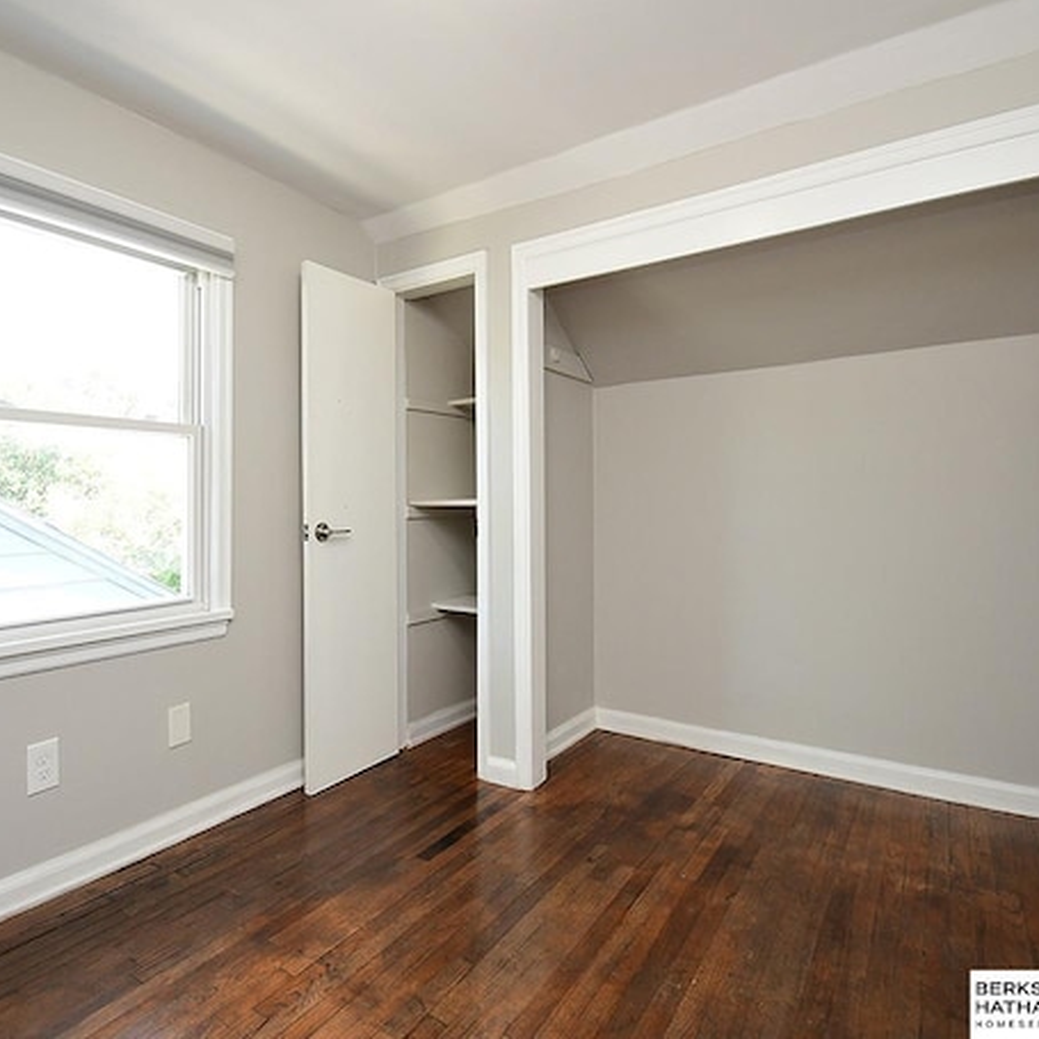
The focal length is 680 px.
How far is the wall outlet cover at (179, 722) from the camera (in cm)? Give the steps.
Edge pixels: (178, 704), (179, 746)
True size ≈ 14.4 cm
Apparent size = sqrt((179 - 178)^2 + (746 - 704)^2) = 42 px
Distance = focal length * true size / apparent size = 680 * 14.4 / 42 = 233.1 cm
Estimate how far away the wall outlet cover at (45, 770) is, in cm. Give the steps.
Edge pixels: (43, 740), (43, 792)
True size ≈ 15.1 cm
Apparent size = 792 - 740 = 52 px
Distance = focal length * true size / apparent size = 680 * 15.1 / 52 = 197.5 cm
